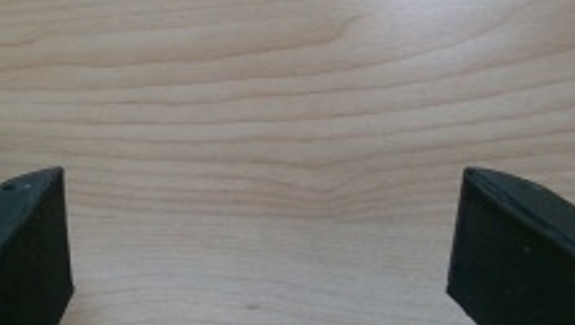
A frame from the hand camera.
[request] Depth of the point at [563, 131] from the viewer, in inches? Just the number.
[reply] 6.6
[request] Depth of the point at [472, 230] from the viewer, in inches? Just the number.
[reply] 3.7
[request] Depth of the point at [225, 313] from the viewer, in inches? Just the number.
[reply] 5.8
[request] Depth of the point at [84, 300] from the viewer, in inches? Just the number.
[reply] 6.1
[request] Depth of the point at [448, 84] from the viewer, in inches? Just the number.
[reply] 7.2
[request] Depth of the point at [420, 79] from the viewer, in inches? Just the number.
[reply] 7.4
